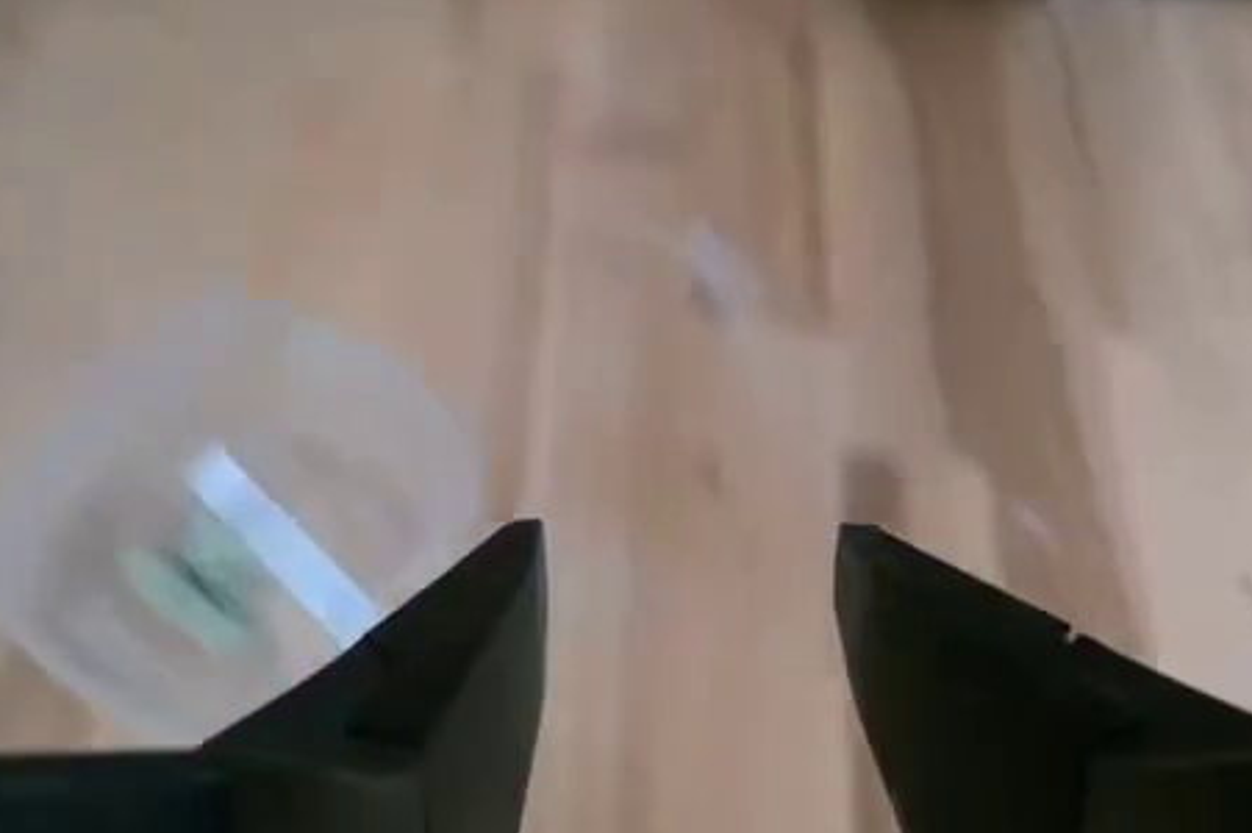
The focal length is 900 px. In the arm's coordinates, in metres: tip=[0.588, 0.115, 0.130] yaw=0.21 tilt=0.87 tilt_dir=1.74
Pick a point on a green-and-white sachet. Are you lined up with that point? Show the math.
Green-and-white sachet: at (215, 553)
Going straight down, the gripper lands at: (635, 729)
Gap right in the picture ≈ -0.108 m
Gap up in the picture ≈ 0.039 m
Picture right, in the arm's axes = (cos(yaw), sin(yaw)) = (cos(0.21), sin(0.21)) = (0.978, 0.208)
Picture up, in the arm's axes = (-sin(yaw), cos(yaw)) = (-0.208, 0.978)
Move = gap right * picture right + gap up * picture up = -0.108 * (0.978, 0.208) + 0.039 * (-0.208, 0.978) = (-0.114, 0.016) m
Goal = tip + move = (0.588, 0.115) + (-0.114, 0.016) = (0.474, 0.131) m
Distance to move = sqrt((-0.114)^2 + 0.016^2) = 0.115 m
Lined up (within 0.02 m)? 0.115 >= 0.02, so no
